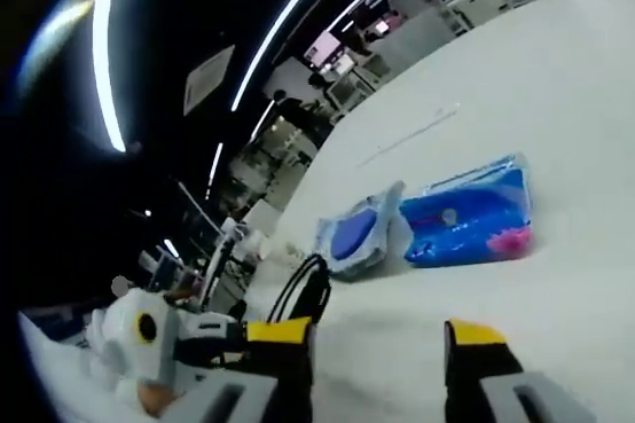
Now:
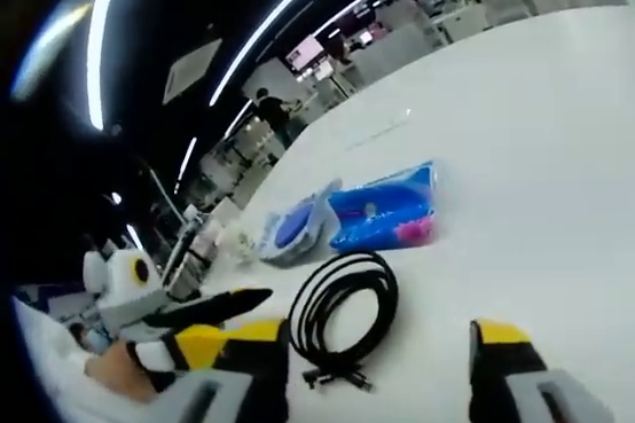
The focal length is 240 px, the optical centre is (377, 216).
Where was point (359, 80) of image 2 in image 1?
[383, 70]
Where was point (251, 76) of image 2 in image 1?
[270, 77]
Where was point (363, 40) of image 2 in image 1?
[380, 30]
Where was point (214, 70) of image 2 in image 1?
[232, 76]
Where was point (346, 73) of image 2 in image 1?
[368, 65]
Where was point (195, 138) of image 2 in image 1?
[221, 143]
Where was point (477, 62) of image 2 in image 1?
[518, 44]
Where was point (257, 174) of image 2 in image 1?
[288, 173]
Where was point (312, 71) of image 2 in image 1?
[331, 66]
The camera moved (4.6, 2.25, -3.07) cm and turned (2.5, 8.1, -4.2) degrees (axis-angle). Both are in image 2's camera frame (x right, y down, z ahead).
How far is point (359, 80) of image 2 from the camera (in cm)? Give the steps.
Same point in image 1: (383, 70)
Lens distortion: too large to triangulate
Estimated depth ≈ 223.2 cm
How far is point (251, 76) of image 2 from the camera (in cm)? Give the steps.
Same point in image 1: (270, 77)
Lens distortion: too large to triangulate
Estimated depth ≈ 433.1 cm
